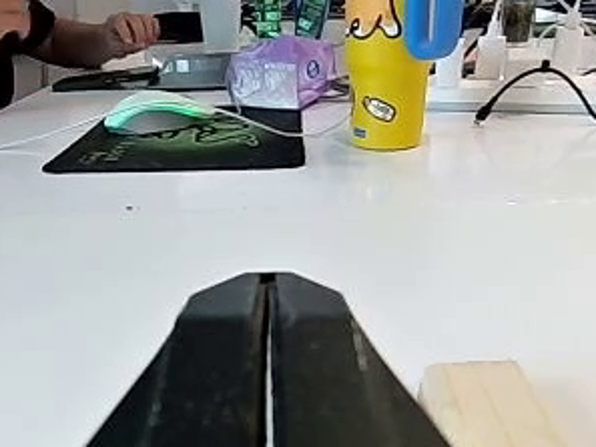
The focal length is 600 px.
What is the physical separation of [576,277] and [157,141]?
43.6 centimetres

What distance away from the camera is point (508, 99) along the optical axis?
0.700 meters

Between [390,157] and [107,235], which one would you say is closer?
[107,235]

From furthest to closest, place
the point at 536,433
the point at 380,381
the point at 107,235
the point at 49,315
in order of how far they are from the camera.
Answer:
the point at 107,235
the point at 49,315
the point at 536,433
the point at 380,381

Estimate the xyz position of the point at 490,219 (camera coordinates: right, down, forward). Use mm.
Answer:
(128, -2, 416)

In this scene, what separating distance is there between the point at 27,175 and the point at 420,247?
0.360m

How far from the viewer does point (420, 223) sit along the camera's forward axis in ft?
1.351

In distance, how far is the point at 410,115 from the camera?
22.72 inches

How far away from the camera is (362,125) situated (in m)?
0.589

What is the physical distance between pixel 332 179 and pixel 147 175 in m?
0.161

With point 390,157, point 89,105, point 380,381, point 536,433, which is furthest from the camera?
point 89,105

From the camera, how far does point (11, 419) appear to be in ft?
0.755

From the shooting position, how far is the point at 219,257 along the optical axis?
1.201 ft

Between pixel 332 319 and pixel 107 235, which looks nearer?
pixel 332 319

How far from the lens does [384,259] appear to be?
36.2 cm

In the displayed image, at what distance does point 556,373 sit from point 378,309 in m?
0.085

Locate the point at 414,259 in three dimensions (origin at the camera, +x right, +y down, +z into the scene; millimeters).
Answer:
(68, 22, 361)

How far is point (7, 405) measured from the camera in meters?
0.238

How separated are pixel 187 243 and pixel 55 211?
12.8 cm

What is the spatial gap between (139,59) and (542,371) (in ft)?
3.743

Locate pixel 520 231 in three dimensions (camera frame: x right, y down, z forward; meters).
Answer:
(0.140, 0.006, 0.396)

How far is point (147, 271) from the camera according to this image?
0.352 m

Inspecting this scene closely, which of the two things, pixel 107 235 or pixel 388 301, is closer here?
pixel 388 301
